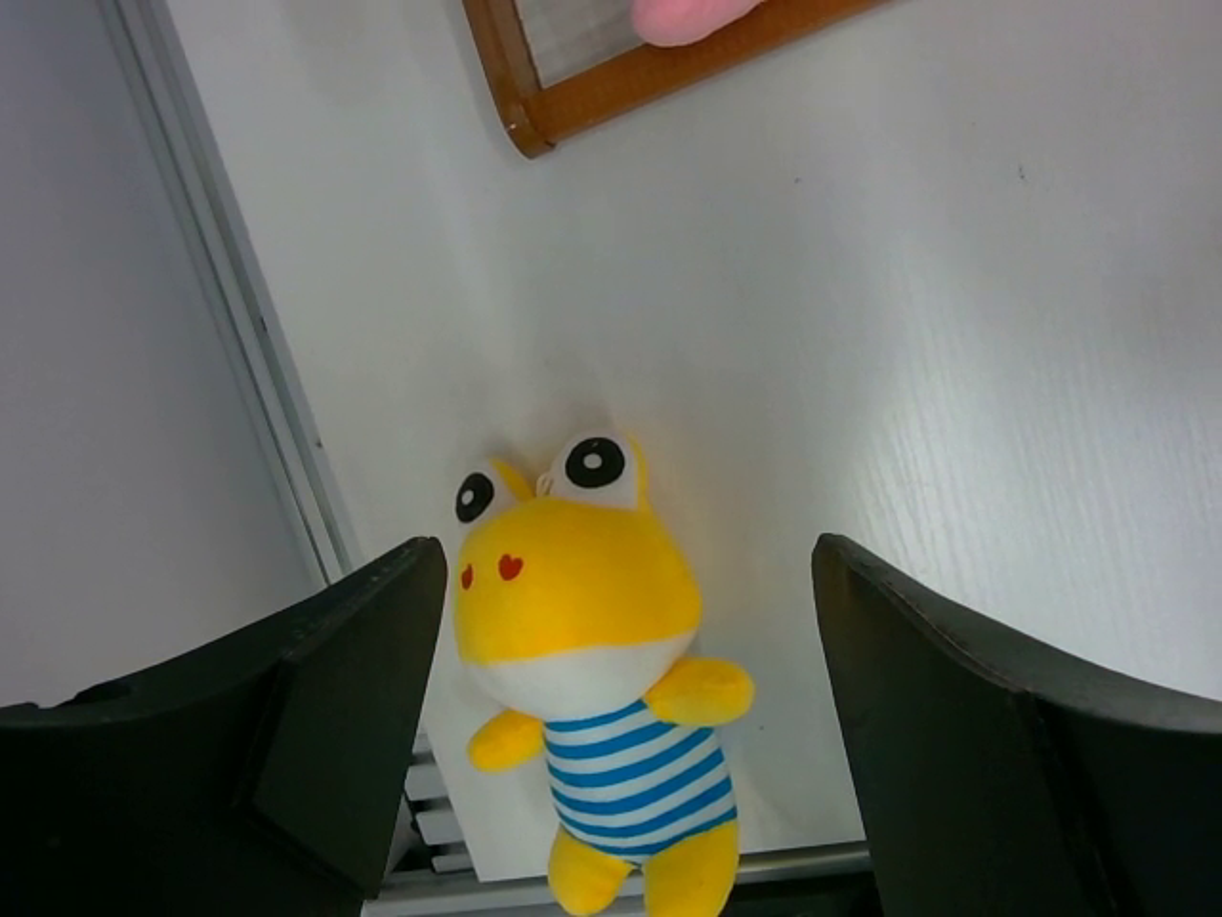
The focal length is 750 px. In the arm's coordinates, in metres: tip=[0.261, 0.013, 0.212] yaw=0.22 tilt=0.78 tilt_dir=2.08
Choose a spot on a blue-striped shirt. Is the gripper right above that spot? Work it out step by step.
Blue-striped shirt: at (638, 782)
Where the gripper would land: (749, 447)
Offset right in the picture ≈ -0.033 m
Offset up in the picture ≈ -0.128 m
Picture right, in the arm's axes = (cos(yaw), sin(yaw)) = (cos(0.22), sin(0.22)) = (0.976, 0.218)
Picture up, in the arm's axes = (-sin(yaw), cos(yaw)) = (-0.218, 0.976)
Move = offset right · picture right + offset up · picture up = -0.033 · (0.976, 0.218) + (-0.128) · (-0.218, 0.976) = (-0.004, -0.132) m
New position = tip + move = (0.261, 0.013) + (-0.004, -0.132) = (0.257, -0.119) m
Length of the move = √((-0.004)² + (-0.132)²) = 0.132 m
Lined up (within 0.02 m)? 0.132 ≥ 0.02, so no
